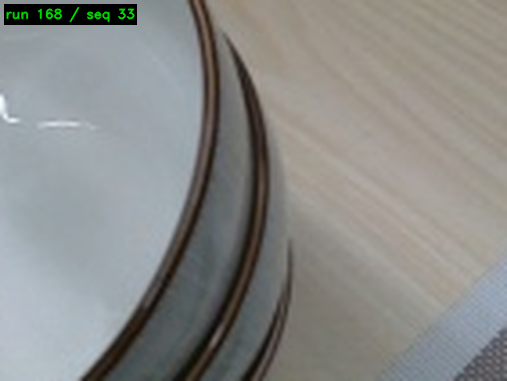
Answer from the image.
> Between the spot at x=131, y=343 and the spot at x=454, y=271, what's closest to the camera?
The spot at x=131, y=343.
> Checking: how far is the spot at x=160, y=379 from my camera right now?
About 125 millimetres.
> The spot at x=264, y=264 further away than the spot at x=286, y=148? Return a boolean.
False
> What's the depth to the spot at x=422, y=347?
About 231 millimetres.
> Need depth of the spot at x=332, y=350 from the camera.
About 231 millimetres.
